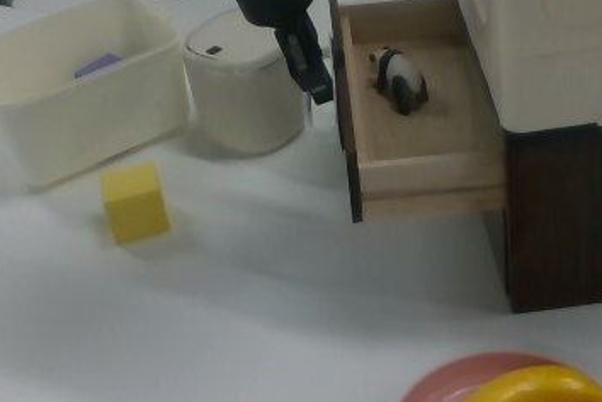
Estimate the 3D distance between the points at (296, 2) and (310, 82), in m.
0.093
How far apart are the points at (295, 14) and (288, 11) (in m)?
0.008
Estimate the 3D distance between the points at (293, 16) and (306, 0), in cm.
1.9
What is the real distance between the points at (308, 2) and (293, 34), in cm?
3.4
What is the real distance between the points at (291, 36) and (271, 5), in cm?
4.2
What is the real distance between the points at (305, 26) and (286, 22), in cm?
3.4
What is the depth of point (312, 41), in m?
0.991
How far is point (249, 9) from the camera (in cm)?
94.6
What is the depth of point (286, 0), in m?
0.936
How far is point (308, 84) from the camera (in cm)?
100.1
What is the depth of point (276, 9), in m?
0.939
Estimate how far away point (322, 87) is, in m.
1.028
